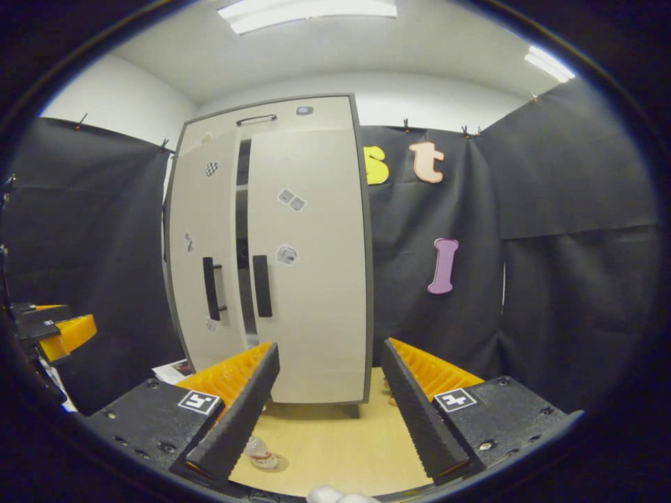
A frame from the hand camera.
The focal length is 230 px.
From the lens, the spot at pixel x=375, y=291 is about 41.9 in away.
The camera depth at the spot at pixel x=222, y=410 is 2.3 in.
The camera sees the spot at pixel x=376, y=258 at a depth of 41.9 in.
A string stretched from the spot at pixel x=375, y=291 to the spot at pixel x=152, y=226 would measure 51.0 in.
The spot at pixel x=456, y=143 appears at a camera distance of 40.6 in.
